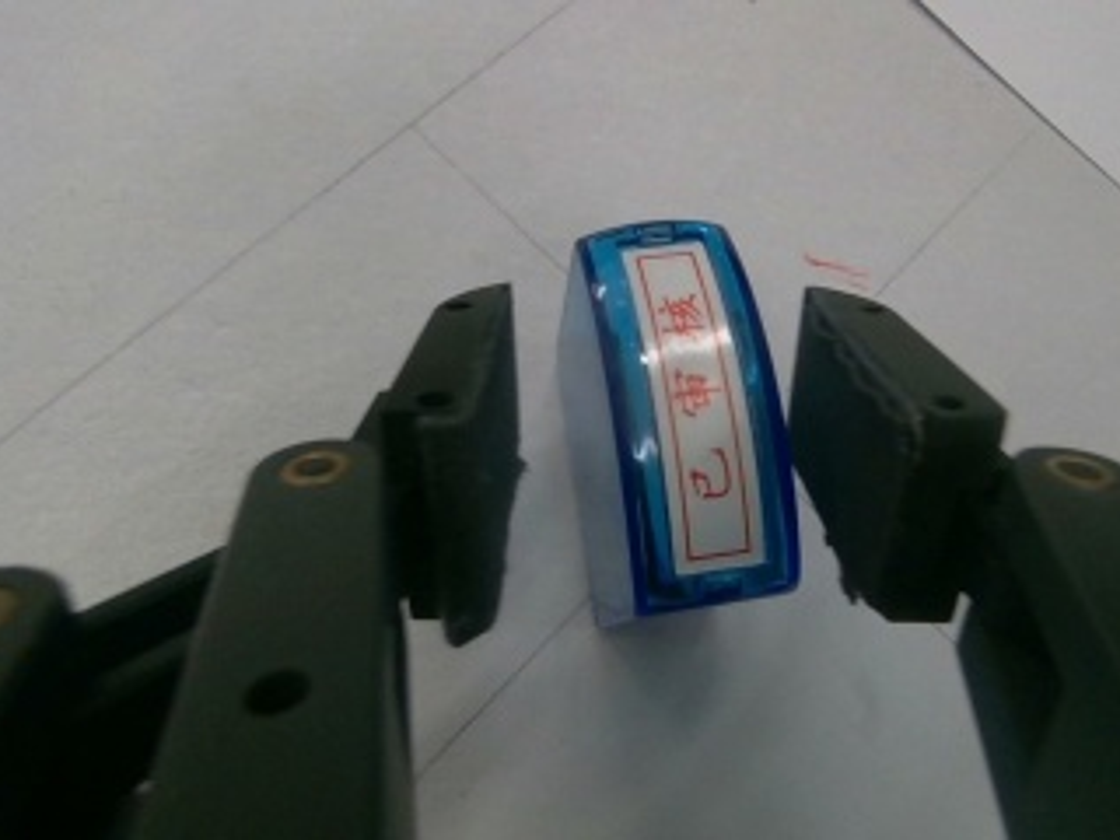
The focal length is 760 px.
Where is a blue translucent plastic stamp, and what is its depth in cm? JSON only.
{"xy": [673, 421], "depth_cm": 8.4}
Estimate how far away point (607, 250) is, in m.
0.092
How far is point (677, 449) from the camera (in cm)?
8.3
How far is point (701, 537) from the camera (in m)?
0.082
